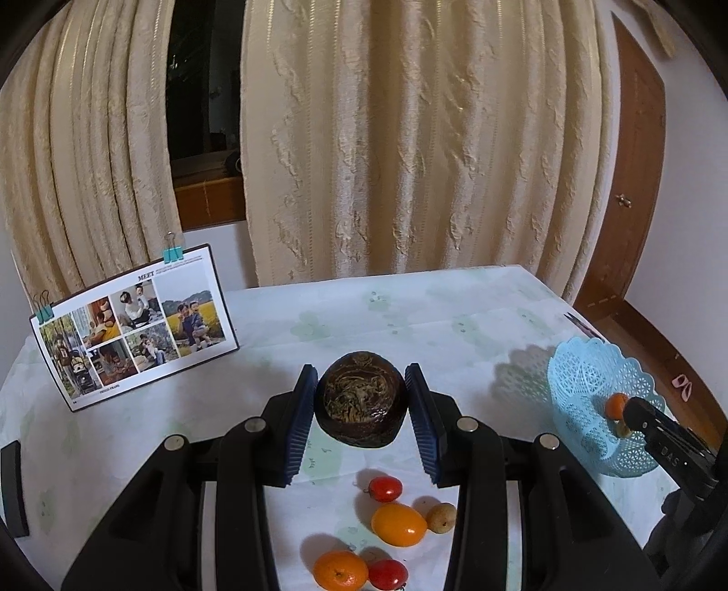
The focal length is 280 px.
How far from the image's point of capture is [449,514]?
16.8cm

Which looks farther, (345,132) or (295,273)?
(295,273)

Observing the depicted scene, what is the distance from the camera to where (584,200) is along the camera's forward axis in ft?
2.30

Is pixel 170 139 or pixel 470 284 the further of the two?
pixel 170 139

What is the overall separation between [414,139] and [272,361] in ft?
1.60

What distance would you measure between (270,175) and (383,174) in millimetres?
261

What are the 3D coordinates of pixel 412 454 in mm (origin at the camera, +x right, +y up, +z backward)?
(50, -149, -238)

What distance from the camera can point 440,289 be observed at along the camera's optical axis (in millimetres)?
478

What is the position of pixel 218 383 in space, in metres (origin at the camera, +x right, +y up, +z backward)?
(-0.173, -0.101, -0.298)

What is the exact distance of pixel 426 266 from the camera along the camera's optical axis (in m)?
0.77

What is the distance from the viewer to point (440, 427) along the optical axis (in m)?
0.07

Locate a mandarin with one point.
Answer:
[340,569]

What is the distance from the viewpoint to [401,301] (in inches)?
17.61

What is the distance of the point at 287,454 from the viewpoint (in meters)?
0.07

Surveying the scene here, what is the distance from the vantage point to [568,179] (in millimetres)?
684

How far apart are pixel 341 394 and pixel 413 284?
15.31 inches

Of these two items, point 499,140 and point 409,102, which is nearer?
point 409,102

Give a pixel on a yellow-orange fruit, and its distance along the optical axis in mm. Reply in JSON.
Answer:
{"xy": [398, 524], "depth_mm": 157}

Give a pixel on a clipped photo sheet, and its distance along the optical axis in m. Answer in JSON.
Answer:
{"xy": [132, 323], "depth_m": 0.256}

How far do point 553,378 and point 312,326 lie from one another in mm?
329
